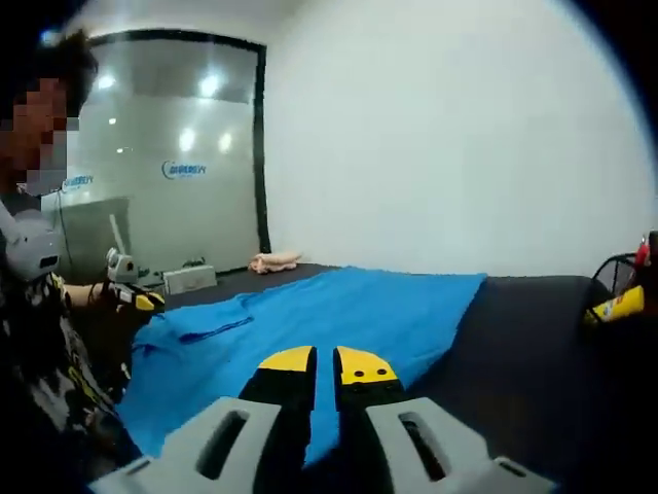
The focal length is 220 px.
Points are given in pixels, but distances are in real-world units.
[request] Can you estimate how far point (249,280) is from point (184,352)?
[reply] Around 50.3 centimetres.
[request] distance from camera to point (412,231)?
[reply] Around 60.0 centimetres.
[request] Relative to the camera, is point (184,352) nearer than point (249,280)? True or false?
[reply] True.
